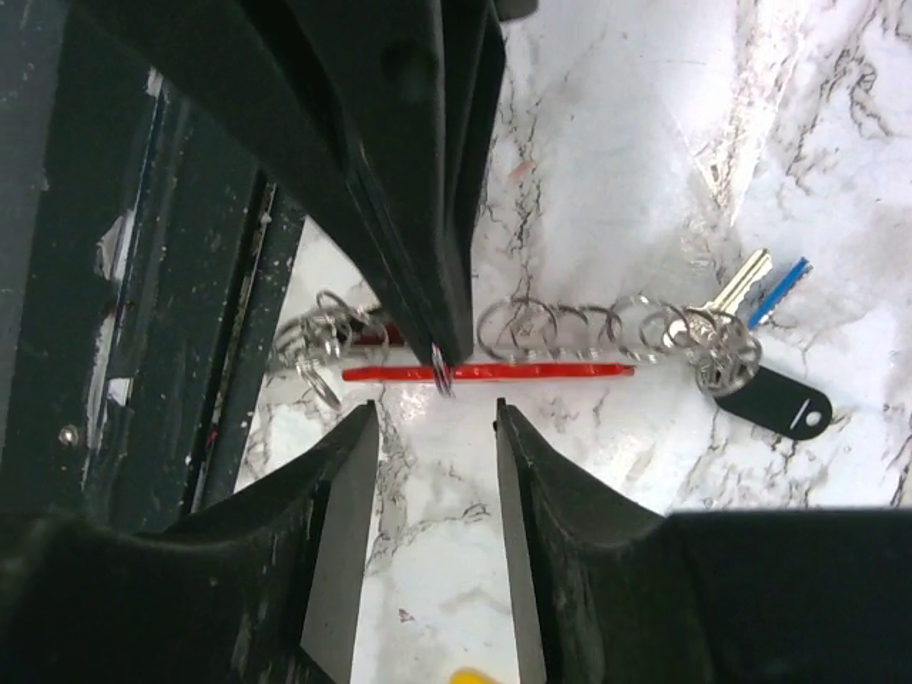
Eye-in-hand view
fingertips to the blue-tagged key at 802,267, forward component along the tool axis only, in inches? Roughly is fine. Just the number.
3

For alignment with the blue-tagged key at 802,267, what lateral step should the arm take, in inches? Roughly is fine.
right 5

